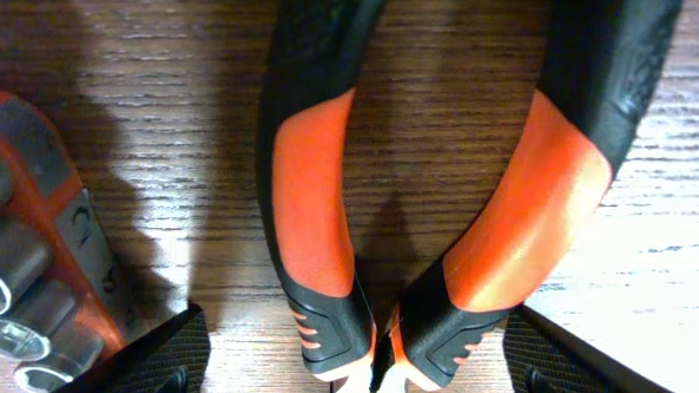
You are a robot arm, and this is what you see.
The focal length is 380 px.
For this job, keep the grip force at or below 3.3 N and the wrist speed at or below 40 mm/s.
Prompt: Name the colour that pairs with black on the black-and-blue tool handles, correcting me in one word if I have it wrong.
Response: Orange

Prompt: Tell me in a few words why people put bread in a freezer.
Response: To make it last longer

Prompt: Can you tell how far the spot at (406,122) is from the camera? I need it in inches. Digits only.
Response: 2.7

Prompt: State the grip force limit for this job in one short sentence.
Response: The grip force limit is 3.3 N.

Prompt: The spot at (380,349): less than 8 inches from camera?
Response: yes

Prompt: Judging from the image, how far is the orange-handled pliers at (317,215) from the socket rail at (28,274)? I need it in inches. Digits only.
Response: 2.1

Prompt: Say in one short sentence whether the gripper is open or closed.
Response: The gripper is open.

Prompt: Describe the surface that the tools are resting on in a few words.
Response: A dark wood-grain surface

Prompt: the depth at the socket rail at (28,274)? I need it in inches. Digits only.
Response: 2.6

